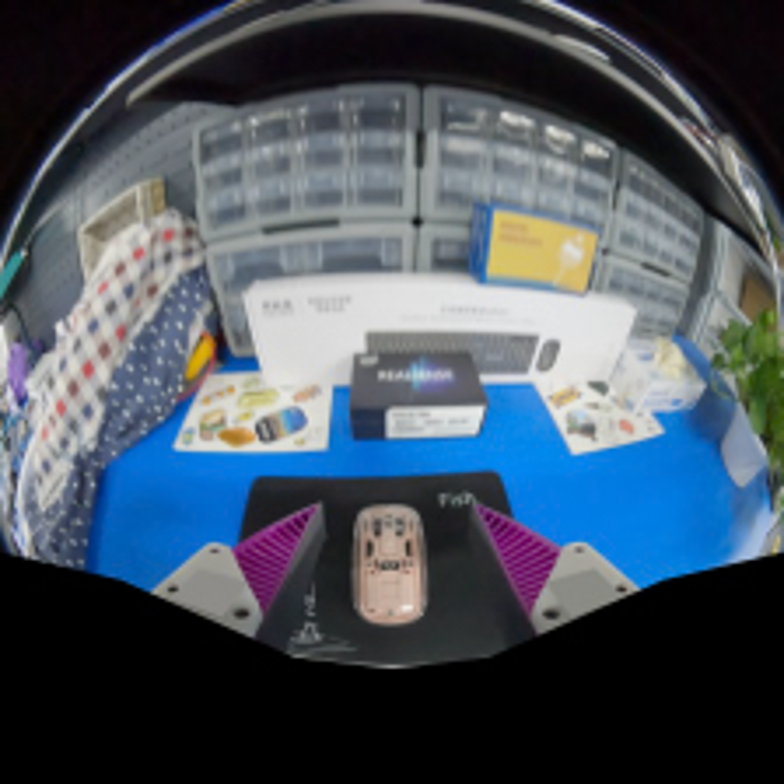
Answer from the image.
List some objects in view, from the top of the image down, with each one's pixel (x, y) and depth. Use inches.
- blue and yellow box: [516, 246], 11.3 in
- clear plastic drawer cabinet: [439, 246], 13.8 in
- clear plastic drawer cabinet: [236, 264], 13.8 in
- white keyboard box: [302, 327], 13.7 in
- black RealSense box: [393, 393], 12.6 in
- sticker sheet: [229, 411], 14.6 in
- sticker sheet: [589, 418], 14.2 in
- pink computer mouse: [390, 575], 8.1 in
- black mouse pad: [474, 610], 7.7 in

